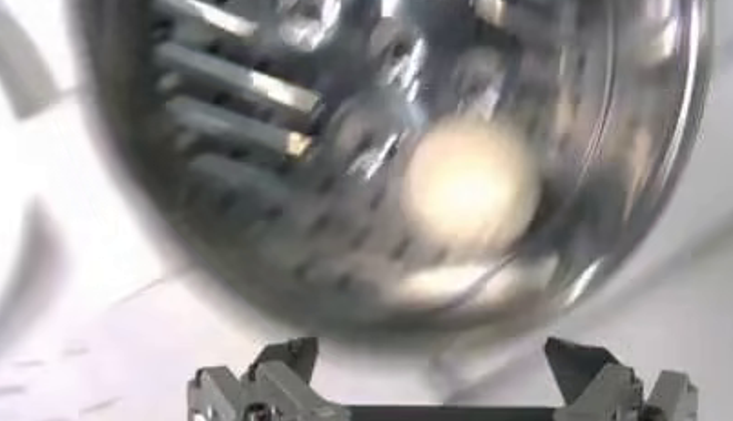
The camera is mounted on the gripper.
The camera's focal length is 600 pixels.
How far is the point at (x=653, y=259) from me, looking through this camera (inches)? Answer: Around 21.9 in
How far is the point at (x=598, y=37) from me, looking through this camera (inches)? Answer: Around 14.0 in
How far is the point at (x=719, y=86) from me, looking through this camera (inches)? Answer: Around 23.2 in
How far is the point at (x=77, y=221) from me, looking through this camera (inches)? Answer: Around 16.9 in
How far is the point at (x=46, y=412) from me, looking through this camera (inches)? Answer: Around 17.5 in
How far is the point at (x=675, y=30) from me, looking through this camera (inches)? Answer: Around 12.8 in
